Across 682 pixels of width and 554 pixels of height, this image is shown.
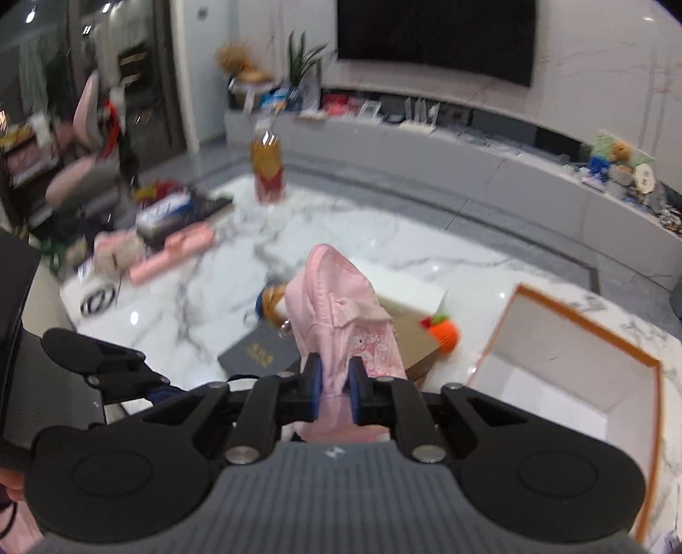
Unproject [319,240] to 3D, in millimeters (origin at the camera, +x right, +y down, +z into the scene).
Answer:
(-30, -86, 590)

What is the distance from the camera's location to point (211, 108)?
2424mm

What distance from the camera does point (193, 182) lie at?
195.7cm

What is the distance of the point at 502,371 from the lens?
356 mm

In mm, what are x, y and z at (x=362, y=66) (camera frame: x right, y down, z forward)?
(179, -1473, 1768)

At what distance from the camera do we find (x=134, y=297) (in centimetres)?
47.6

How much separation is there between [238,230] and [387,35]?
5.570 feet

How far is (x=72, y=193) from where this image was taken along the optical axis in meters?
1.029

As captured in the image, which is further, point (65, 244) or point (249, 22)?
point (249, 22)

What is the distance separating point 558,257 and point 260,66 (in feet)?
8.493

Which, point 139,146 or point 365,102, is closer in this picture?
point 365,102

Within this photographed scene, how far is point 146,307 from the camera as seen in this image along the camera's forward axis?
0.458 m

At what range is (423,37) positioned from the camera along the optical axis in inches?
53.37

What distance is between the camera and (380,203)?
1618mm

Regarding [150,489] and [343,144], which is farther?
[343,144]

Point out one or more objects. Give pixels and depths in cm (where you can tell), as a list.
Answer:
- pink backpack (337, 307): 15.1 cm
- orange knitted toy (443, 333)
- open orange box (503, 333)

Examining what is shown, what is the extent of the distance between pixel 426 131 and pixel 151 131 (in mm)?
2329

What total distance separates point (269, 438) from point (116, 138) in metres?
1.748
